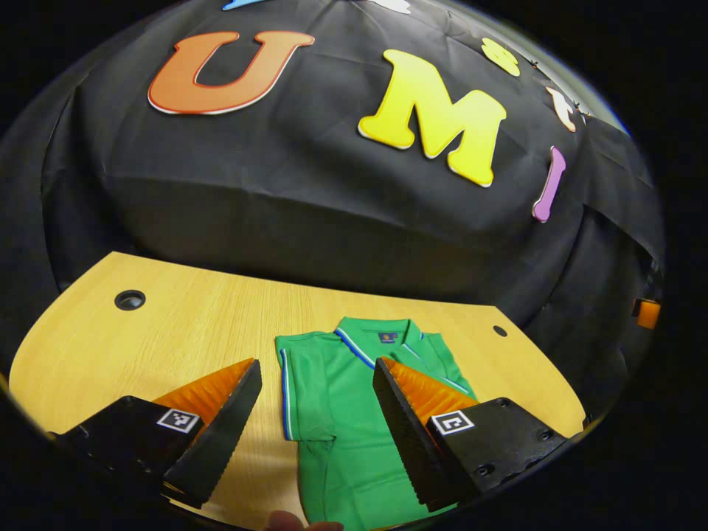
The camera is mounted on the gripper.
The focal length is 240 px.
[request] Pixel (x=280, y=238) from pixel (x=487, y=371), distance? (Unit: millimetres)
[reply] They're about 469 millimetres apart.
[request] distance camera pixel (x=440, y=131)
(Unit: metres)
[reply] That's 0.380 metres.
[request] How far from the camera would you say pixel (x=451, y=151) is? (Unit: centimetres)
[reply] 40.2 centimetres or so.
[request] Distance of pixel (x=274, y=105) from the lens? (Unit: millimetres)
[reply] I'd say 296 millimetres.
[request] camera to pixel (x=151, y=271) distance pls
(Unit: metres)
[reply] About 0.303 metres from the camera.
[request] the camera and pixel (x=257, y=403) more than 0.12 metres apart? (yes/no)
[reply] Yes.
